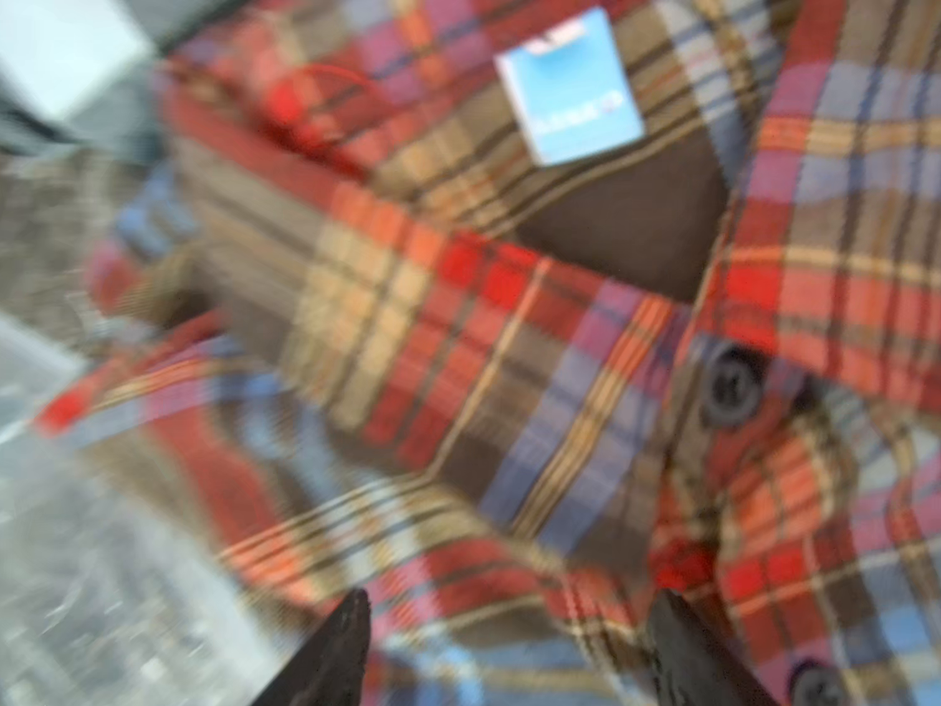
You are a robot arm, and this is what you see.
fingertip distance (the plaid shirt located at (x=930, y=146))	115 millimeters
